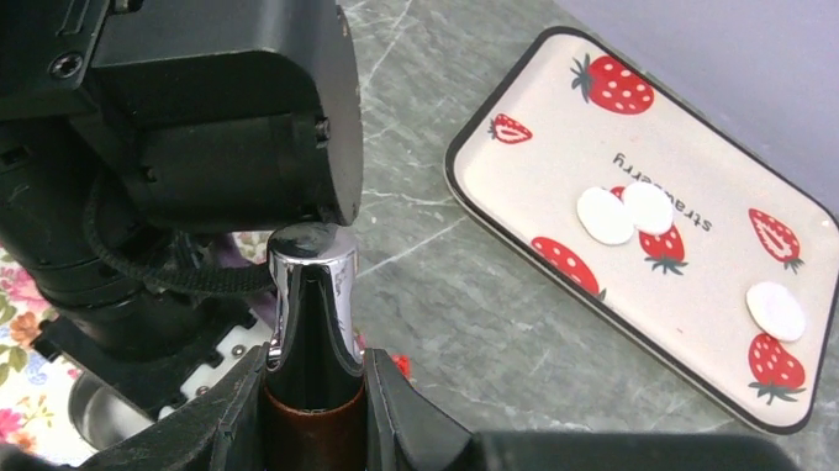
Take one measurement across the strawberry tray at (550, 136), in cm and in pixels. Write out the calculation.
Real size ≈ 36.0 cm
Edges: (490, 96), (824, 344)
Size in the image = √((824 − 490)² + (344 − 96)²) = 416 px
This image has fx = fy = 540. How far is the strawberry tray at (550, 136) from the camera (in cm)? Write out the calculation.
Distance from the camera = focal length × real size / size in the image = 540 × 36.0 / 416 = 46.7 cm
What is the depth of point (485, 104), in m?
0.455
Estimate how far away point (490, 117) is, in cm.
46.3
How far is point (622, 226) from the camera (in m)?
0.455
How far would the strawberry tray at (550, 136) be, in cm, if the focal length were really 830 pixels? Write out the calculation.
Distance from the camera = focal length × real size / size in the image = 830 × 36.0 / 416 = 71.8 cm
